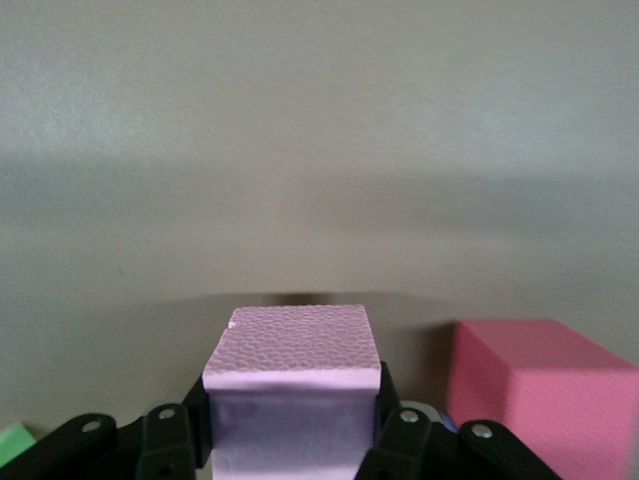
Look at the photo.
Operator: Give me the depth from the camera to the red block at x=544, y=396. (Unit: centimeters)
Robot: Its depth is about 15.1 cm.
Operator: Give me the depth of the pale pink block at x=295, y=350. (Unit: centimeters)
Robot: Its depth is about 13.6 cm.
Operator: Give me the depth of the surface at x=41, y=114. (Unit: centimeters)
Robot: Its depth is about 17.9 cm.
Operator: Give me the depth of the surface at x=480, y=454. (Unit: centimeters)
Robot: Its depth is about 9.8 cm.
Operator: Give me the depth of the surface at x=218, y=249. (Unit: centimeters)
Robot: Its depth is about 19.7 cm.
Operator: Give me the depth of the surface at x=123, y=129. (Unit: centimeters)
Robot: Its depth is about 18.2 cm.
